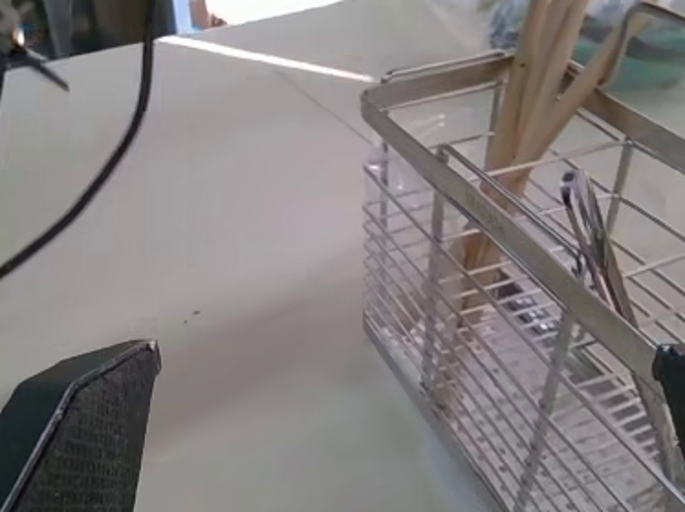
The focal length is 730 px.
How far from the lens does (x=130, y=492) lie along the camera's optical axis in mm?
87

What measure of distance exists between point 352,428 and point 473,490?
0.062m

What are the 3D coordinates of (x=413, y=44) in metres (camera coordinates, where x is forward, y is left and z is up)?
(0.737, -0.068, 0.208)

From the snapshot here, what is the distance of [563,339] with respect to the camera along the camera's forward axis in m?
0.211

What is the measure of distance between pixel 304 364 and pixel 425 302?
0.273 ft

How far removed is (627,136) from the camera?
0.278m

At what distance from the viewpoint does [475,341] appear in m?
0.316

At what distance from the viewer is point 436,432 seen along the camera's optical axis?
1.088 feet

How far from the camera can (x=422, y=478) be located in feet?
1.024

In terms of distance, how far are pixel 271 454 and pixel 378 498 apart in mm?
53

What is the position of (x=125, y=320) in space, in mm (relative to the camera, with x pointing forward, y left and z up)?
(398, 122, -37)

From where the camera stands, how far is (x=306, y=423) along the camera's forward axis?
339 millimetres

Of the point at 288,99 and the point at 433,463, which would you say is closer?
the point at 433,463

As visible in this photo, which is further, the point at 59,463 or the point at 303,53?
the point at 303,53

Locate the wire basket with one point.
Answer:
(579, 353)

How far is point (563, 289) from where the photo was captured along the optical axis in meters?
0.202

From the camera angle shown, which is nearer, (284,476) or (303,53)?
(284,476)

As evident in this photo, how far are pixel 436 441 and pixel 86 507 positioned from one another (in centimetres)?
27.3
